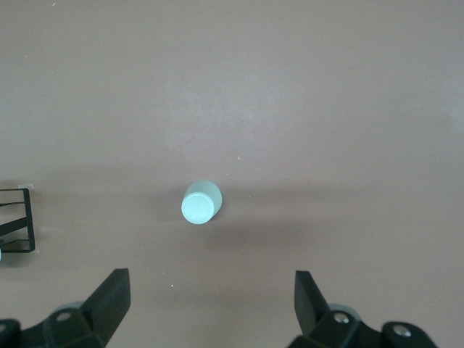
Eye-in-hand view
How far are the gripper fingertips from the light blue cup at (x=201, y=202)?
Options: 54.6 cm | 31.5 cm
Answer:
31.5 cm
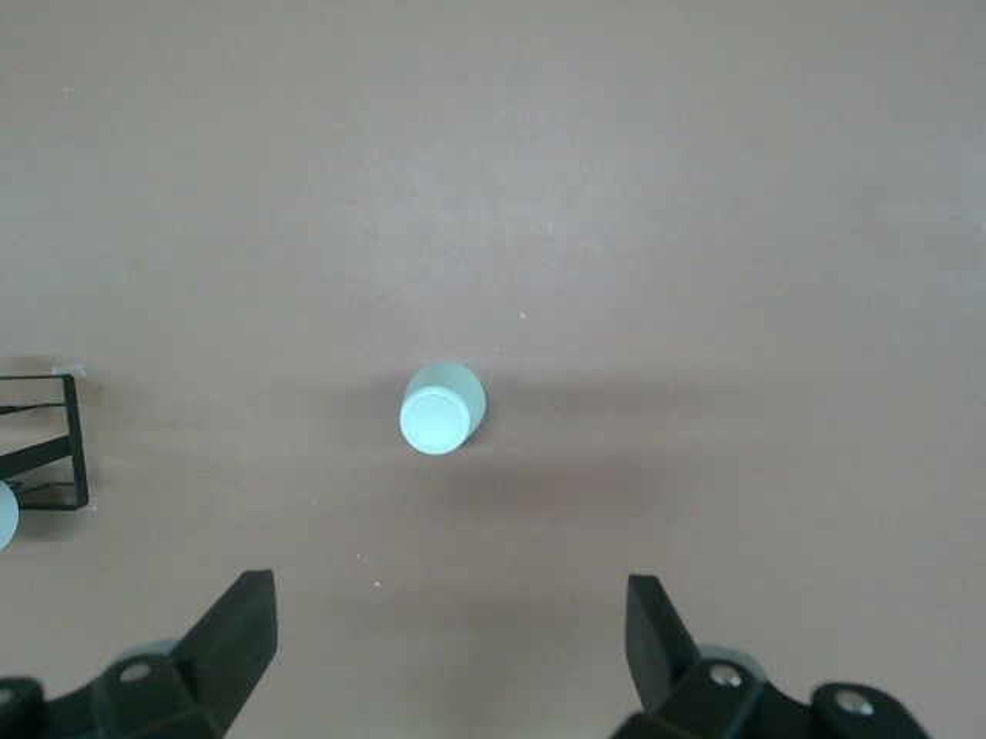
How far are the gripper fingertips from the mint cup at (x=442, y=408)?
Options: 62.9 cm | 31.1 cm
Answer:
31.1 cm
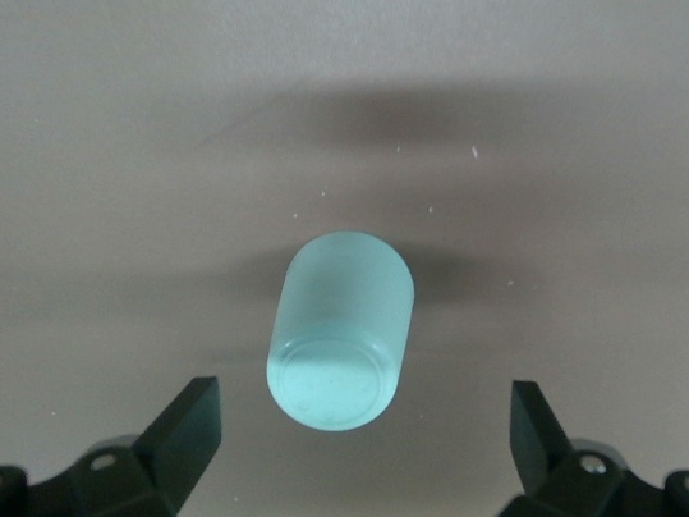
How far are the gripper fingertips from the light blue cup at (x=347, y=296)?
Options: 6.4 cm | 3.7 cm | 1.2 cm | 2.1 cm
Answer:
6.4 cm
